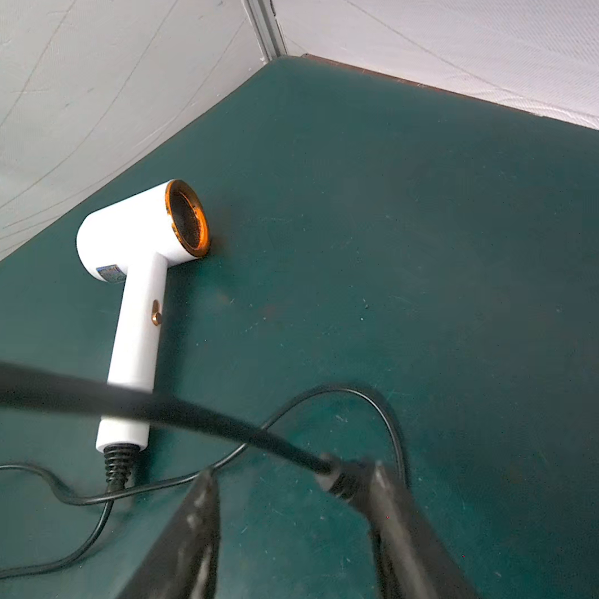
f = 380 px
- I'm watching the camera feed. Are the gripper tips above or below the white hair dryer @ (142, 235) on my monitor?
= below
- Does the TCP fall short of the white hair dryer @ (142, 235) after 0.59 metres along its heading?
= no
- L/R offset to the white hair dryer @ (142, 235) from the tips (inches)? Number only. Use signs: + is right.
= -5.7
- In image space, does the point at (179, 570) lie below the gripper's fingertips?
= yes
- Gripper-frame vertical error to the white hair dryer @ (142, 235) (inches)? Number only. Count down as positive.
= 1.8
